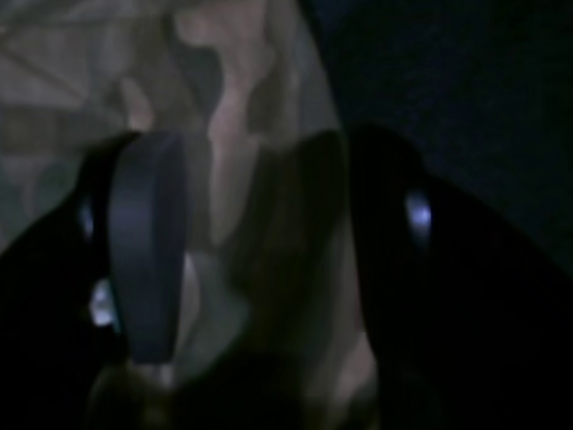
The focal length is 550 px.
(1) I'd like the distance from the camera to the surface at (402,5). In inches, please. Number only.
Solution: 4.1
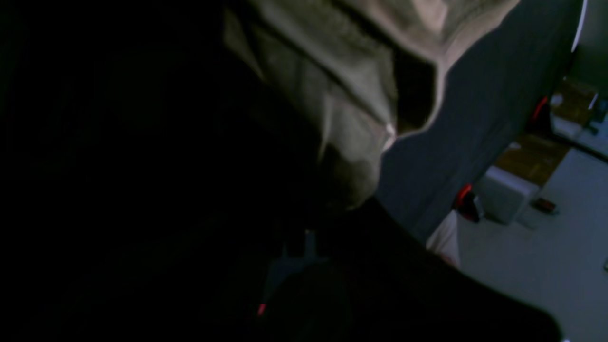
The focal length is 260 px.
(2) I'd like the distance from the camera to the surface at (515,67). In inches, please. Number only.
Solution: 12.3
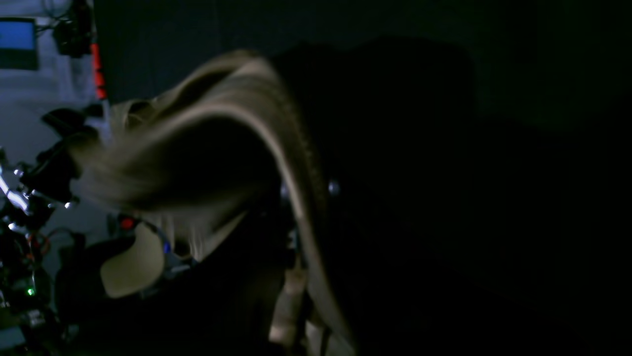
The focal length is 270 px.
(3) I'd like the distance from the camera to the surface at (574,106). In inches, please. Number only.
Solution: 3.0
